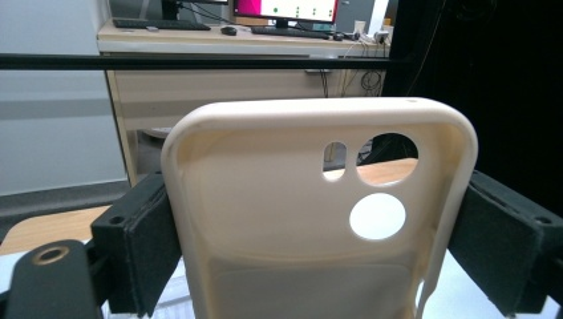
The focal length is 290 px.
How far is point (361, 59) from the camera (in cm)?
130.6
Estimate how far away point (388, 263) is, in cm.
9.0
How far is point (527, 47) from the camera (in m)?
1.14
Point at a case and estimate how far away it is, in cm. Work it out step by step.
Position in the image: (286, 258)
Edge pixels: (173, 208), (457, 208)
Span in the image = 457 − 173 = 284 px
True span ≈ 7.7 cm
Distance = focal length × true span ÷ span in the image = 290 × 7.7 ÷ 284 = 7.9 cm
